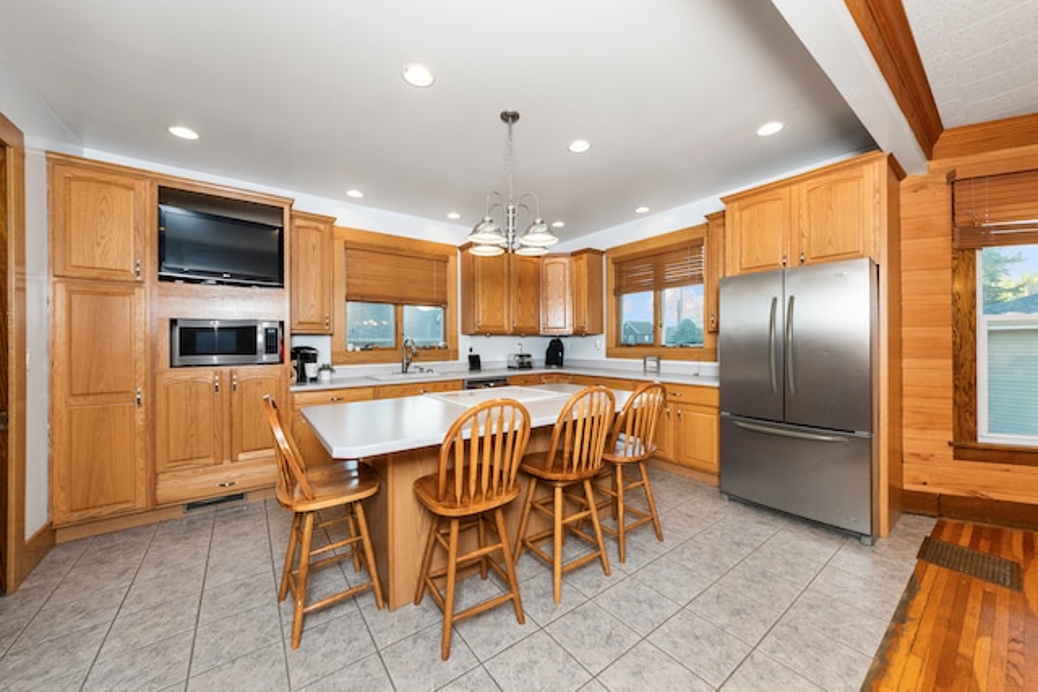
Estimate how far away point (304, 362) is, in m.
3.666
